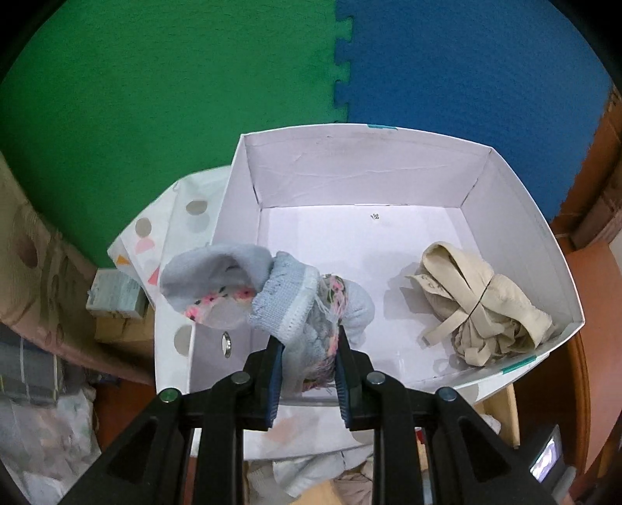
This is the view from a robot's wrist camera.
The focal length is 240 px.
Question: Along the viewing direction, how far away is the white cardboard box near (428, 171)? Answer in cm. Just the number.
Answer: 25.7

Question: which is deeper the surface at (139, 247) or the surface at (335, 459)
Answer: surface at (139, 247)

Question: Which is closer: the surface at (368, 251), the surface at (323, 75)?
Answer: surface at (368, 251)

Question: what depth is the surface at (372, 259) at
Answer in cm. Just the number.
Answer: 26.2

